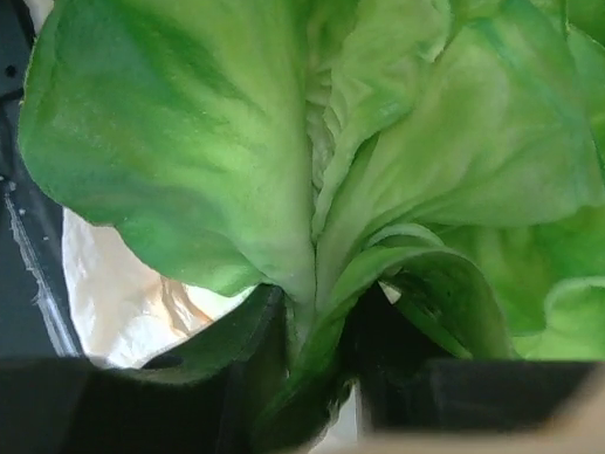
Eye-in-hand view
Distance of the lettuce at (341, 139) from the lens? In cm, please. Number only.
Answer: 10.7
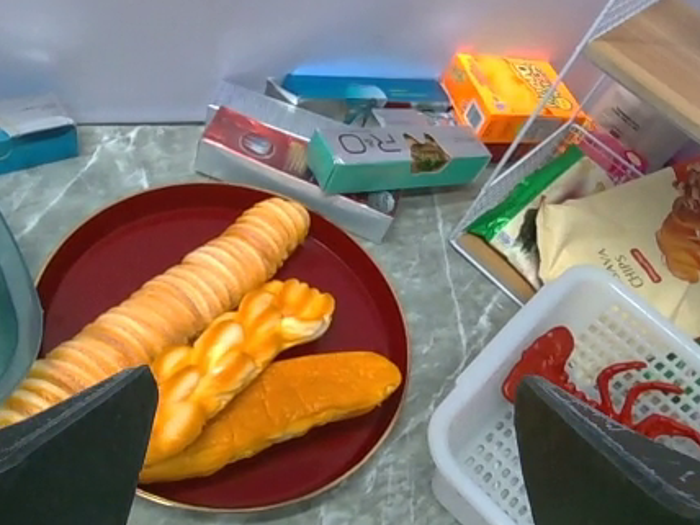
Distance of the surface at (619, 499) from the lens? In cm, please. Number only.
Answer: 8.8
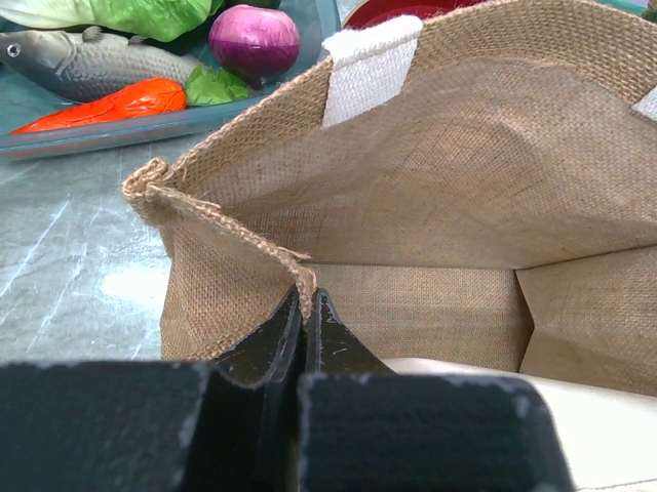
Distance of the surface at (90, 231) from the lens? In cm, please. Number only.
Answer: 32.2
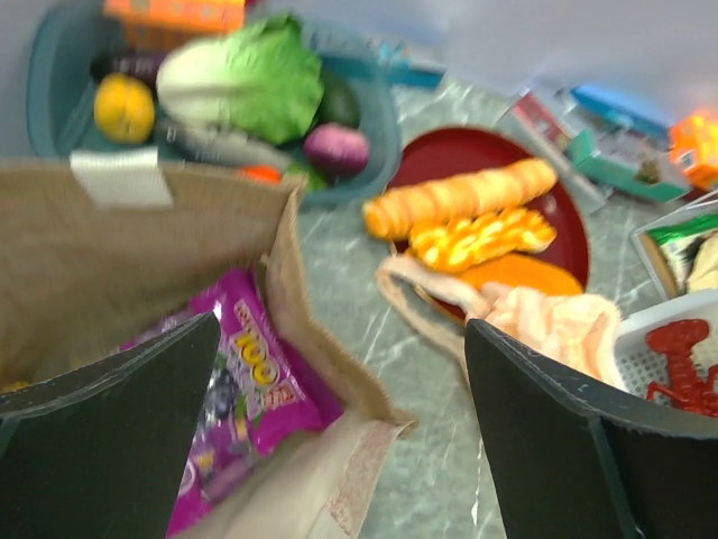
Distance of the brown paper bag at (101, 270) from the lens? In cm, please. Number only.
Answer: 29.0
